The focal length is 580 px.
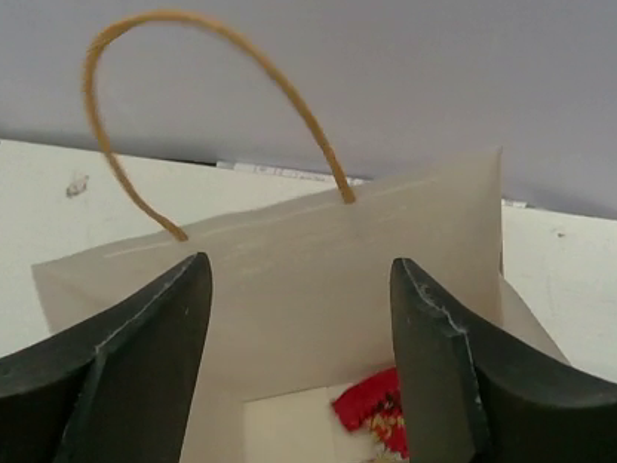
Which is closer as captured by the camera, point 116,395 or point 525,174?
point 116,395

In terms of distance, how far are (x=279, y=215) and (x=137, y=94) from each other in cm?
35.0

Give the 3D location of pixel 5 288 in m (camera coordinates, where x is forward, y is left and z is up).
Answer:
(0.613, 0.316, -0.059)

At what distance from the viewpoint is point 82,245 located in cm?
61.5

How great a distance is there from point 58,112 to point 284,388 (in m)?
0.41

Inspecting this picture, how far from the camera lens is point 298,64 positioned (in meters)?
0.46

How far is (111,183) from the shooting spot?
65.0 cm

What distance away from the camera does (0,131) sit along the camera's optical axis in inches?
28.91

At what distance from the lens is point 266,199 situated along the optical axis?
0.58m

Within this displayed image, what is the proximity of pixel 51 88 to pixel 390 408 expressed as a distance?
1.532 feet

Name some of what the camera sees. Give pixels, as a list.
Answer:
- paper bag (294, 266)

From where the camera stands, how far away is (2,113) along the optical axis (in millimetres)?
690

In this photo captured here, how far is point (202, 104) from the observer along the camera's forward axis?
0.55 metres

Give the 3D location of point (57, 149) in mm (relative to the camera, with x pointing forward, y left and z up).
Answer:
(702, 303, 99)

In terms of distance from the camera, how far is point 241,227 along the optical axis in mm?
278

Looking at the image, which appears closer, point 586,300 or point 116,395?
point 116,395

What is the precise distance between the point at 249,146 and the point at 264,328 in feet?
0.89

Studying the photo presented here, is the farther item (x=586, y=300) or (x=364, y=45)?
(x=586, y=300)
